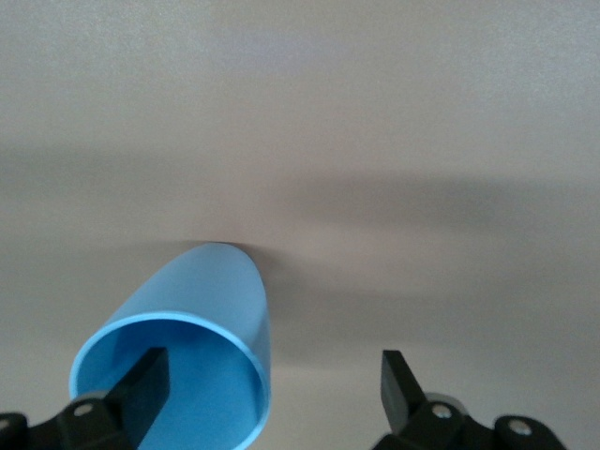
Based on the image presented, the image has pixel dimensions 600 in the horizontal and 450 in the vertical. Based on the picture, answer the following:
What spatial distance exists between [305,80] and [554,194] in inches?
6.60

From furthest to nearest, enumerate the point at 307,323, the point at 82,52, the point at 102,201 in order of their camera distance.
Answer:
the point at 307,323 > the point at 102,201 > the point at 82,52

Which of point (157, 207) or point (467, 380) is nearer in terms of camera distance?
point (157, 207)

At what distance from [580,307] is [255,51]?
0.270 m

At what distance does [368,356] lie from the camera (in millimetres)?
263

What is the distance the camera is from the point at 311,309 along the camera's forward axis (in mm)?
250

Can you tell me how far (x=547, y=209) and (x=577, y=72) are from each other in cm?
7.9

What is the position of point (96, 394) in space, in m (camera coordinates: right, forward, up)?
(-0.073, 0.127, -0.060)

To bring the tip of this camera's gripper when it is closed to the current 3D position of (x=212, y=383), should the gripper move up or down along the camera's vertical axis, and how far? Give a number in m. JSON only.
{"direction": "down", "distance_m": 0.024}

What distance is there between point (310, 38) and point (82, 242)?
190mm

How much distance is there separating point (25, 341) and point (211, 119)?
0.215 m

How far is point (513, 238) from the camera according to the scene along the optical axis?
232 millimetres

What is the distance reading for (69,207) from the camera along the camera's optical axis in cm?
22.8

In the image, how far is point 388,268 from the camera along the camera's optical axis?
0.786 ft

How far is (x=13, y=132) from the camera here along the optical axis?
0.214 m

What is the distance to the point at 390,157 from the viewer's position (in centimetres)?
21.6

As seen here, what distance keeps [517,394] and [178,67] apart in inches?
12.80

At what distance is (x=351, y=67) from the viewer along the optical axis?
200 mm

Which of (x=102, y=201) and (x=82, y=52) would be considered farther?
(x=102, y=201)

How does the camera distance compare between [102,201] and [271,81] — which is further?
[102,201]

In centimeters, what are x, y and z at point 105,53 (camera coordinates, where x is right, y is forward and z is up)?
(-10.9, 19.9, 9.6)

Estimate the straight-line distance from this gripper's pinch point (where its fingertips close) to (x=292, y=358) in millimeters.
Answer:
107

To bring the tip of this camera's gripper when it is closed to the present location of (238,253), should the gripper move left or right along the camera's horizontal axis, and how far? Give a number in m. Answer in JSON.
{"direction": "left", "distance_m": 0.029}

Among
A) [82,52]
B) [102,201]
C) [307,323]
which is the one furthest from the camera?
[307,323]

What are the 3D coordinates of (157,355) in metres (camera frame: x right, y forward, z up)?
(-0.056, 0.140, -0.050)

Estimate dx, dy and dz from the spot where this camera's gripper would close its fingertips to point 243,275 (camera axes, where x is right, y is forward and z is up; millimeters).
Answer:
(-21, 32, 34)

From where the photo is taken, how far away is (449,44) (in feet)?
0.643
